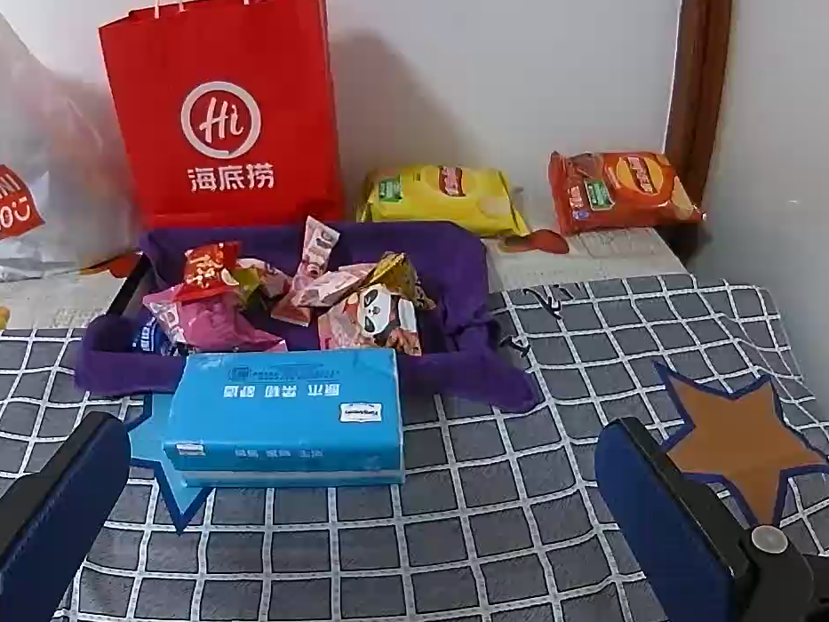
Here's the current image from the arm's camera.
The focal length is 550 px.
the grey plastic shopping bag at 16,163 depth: 49.3 centimeters
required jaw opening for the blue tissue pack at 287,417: 9.3 centimeters
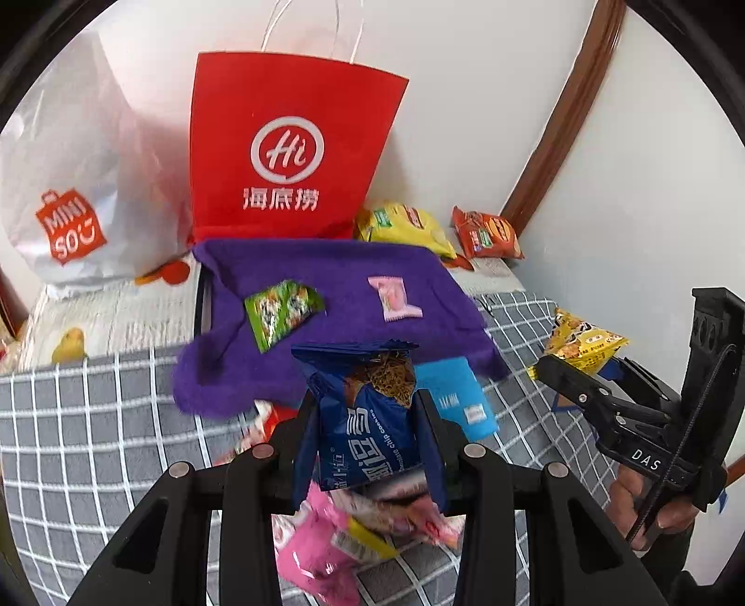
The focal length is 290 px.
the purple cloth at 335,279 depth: 37.9 centimeters
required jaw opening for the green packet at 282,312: 5.3 centimeters
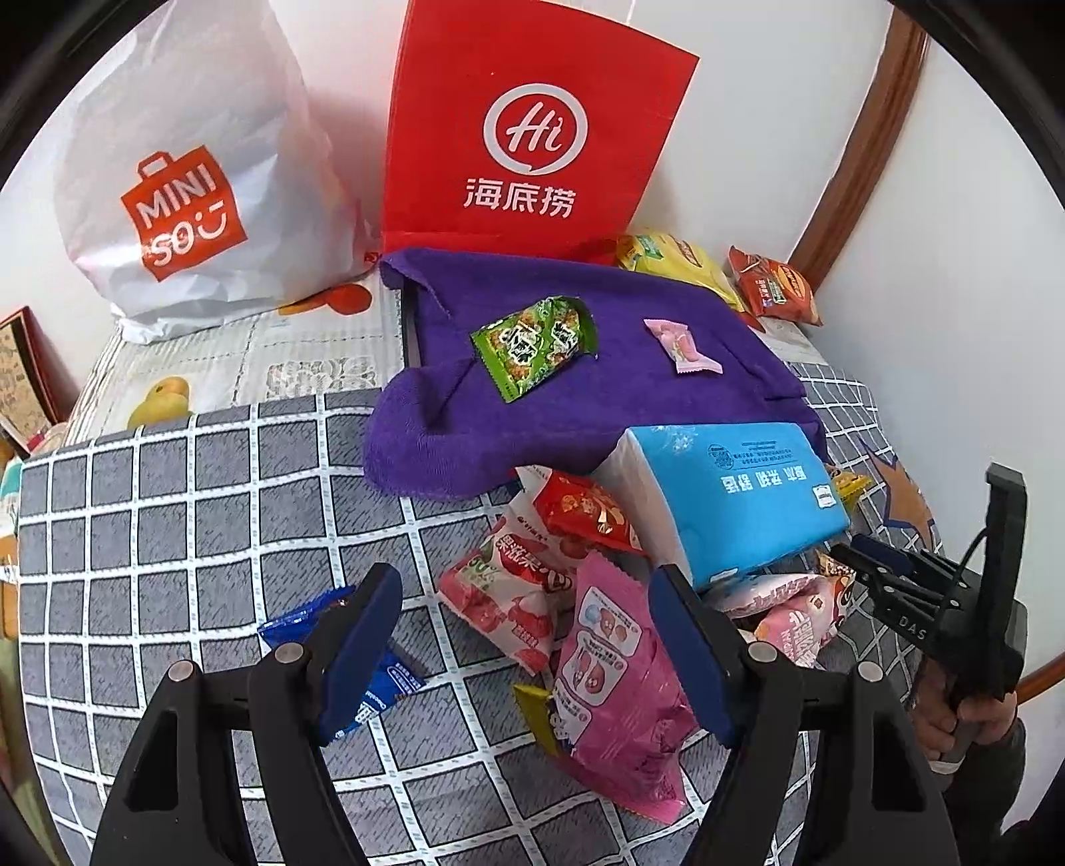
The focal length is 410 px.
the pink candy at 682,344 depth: 31.9 centimeters
